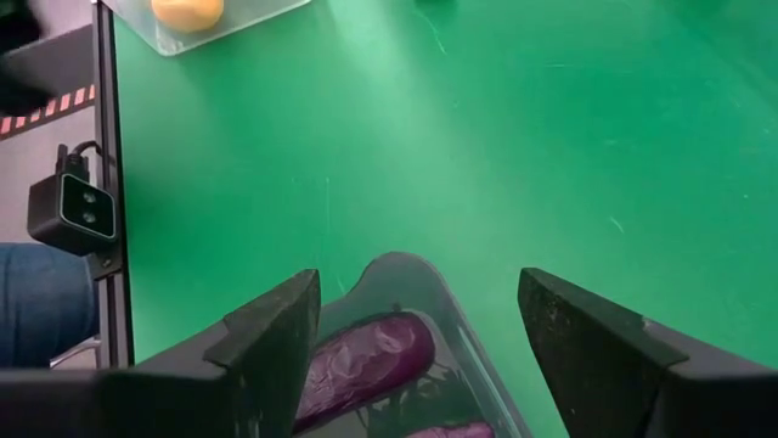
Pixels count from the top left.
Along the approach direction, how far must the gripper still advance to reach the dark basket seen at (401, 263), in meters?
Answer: 0.075
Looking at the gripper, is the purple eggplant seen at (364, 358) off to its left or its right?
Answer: left
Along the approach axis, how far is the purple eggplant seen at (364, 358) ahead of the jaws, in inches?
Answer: 3.4
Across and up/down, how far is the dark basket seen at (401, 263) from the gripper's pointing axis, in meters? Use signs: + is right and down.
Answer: -0.006, 0.032
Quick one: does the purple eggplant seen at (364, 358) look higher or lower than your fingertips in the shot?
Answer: Lower.
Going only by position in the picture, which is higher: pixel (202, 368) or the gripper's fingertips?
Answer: The gripper's fingertips.
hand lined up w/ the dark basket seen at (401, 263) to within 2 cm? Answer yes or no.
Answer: No.
